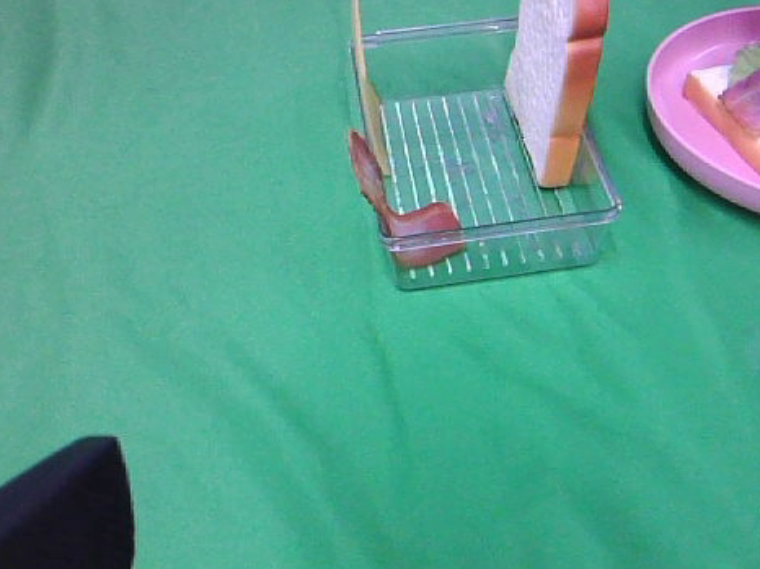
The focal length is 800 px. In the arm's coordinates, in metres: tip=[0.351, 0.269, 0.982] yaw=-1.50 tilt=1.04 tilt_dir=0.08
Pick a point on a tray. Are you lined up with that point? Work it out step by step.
Tray: pixel (447, 139)
Spot straight below the gripper: below the image
Offset right in the image ≈ 0.001 m
Offset up in the image ≈ 0.364 m
Image right, in the arm's axes = (cos(yaw), sin(yaw)) = (cos(-1.50), sin(-1.50)) = (0.071, -0.997)
Image up, in the arm's axes = (-sin(yaw), cos(yaw)) = (0.997, 0.071)
Move = offset right * image right + offset up * image up = 0.001 * (0.071, -0.997) + 0.364 * (0.997, 0.071) = (0.363, 0.025) m
Goal = tip + move = (0.351, 0.269) + (0.363, 0.025) = (0.714, 0.294) m
Distance to move = sqrt(0.363^2 + 0.025^2) = 0.364 m
Lined up (within 0.02 m)? 0.364 >= 0.02, so no
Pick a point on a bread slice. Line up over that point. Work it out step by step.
Bread slice: pixel (563, 5)
Spot straight below the gripper: below the image
Offset right in the image ≈ 0.064 m
Offset up in the image ≈ 0.341 m
Image right, in the arm's axes = (cos(yaw), sin(yaw)) = (cos(-1.50), sin(-1.50)) = (0.071, -0.997)
Image up, in the arm's axes = (-sin(yaw), cos(yaw)) = (0.997, 0.071)
Move = offset right * image right + offset up * image up = 0.064 * (0.071, -0.997) + 0.341 * (0.997, 0.071) = (0.345, -0.040) m
Goal = tip + move = (0.351, 0.269) + (0.345, -0.040) = (0.696, 0.229) m
Distance to move = sqrt(0.345^2 + (-0.040)^2) = 0.347 m
Lined up before the move (within 0.02 m)? 0.347 >= 0.02, so no
